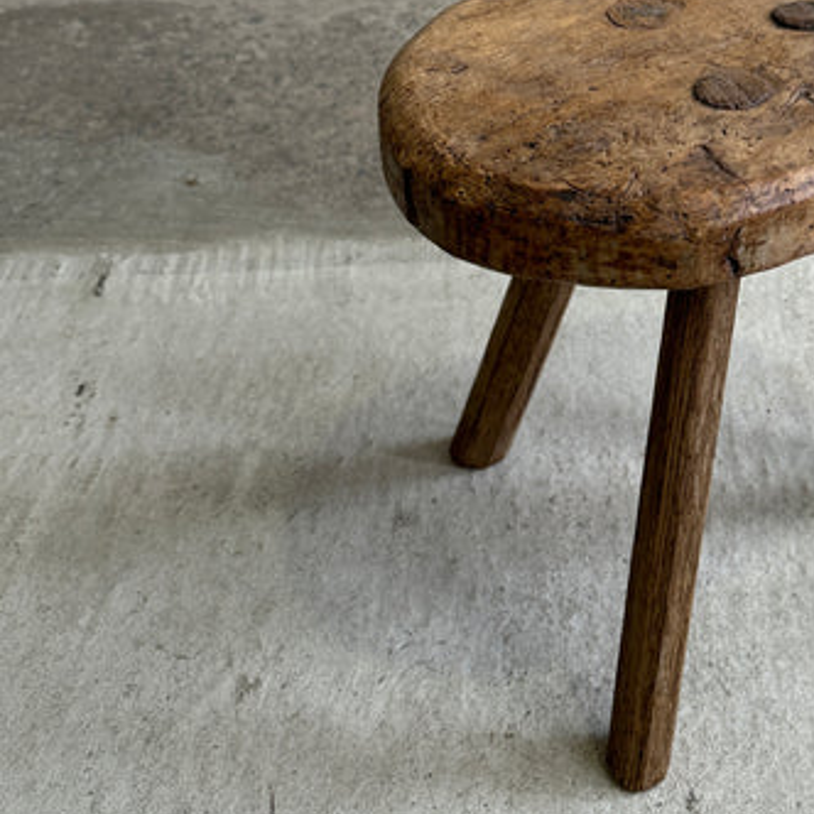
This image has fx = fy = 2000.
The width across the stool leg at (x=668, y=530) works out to three centimetres.
